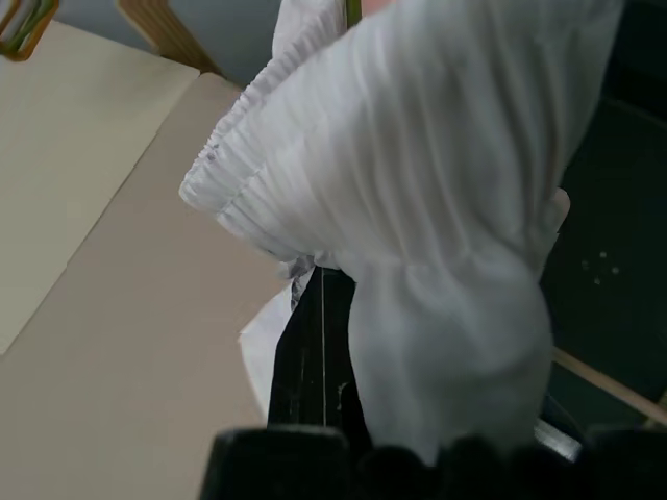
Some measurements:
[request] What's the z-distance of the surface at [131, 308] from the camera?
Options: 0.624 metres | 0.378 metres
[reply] 0.378 metres
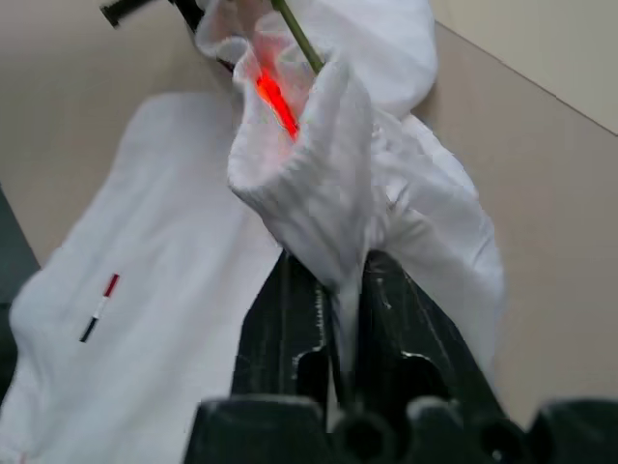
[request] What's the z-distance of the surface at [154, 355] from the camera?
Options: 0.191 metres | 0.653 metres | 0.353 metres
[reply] 0.191 metres
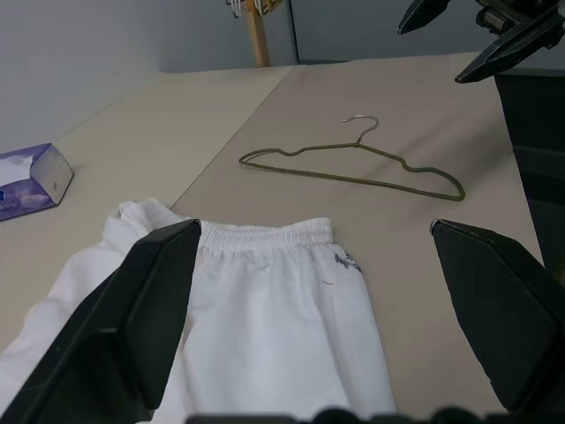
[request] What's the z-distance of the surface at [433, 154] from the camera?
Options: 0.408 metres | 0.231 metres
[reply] 0.408 metres
